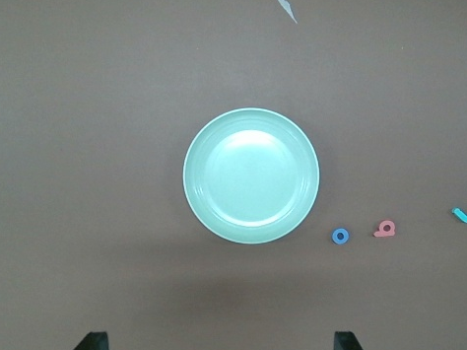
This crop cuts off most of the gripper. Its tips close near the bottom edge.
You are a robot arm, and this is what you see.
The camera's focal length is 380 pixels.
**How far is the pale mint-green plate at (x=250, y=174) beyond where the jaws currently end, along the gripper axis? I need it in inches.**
16.4

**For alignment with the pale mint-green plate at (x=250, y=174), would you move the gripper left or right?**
right

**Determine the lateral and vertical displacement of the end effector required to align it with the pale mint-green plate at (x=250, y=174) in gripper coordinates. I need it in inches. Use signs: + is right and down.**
[0.6, -2.3]

